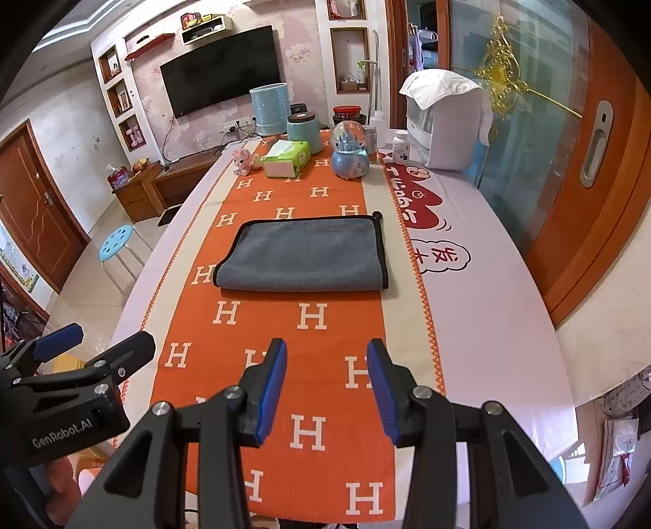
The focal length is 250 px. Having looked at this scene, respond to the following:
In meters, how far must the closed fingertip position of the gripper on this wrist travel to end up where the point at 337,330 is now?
0.181

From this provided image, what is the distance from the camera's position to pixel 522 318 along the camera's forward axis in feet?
0.931

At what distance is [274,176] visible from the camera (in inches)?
22.47

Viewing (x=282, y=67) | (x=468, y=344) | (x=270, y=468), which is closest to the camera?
(x=270, y=468)

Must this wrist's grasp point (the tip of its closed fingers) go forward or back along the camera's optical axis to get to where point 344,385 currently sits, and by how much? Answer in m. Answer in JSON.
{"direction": "forward", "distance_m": 0.134}

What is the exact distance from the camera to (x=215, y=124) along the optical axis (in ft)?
5.277

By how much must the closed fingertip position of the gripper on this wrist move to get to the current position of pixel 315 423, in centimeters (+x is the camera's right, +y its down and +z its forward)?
(-1.4, 11.8, 10.8)

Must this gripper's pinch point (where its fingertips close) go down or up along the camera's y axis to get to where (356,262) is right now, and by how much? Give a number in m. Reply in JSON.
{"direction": "up", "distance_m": 0.062}

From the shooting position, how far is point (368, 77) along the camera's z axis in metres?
1.352

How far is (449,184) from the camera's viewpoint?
1.670 feet

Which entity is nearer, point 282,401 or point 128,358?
point 128,358

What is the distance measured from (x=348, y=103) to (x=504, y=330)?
72.11 inches

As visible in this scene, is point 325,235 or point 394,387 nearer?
point 394,387

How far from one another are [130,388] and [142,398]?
0.115 feet

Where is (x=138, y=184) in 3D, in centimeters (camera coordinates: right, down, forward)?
(-156.0, -78.7, 150.1)

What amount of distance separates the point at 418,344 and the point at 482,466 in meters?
0.249

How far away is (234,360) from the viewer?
0.950 feet

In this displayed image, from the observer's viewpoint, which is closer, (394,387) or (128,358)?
(394,387)

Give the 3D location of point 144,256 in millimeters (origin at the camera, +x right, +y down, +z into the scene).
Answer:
(-1187, -147, 1293)

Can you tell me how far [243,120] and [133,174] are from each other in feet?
3.579

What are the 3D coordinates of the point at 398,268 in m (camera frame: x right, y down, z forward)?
(0.105, -0.016, 0.361)

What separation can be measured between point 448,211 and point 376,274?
0.246m

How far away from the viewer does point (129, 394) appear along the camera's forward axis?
0.254 meters

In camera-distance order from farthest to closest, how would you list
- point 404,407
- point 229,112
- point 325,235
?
1. point 229,112
2. point 325,235
3. point 404,407

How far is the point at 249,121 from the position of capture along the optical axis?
1621mm

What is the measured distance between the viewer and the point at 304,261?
14.64 inches

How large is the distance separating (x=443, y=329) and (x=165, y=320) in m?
0.413
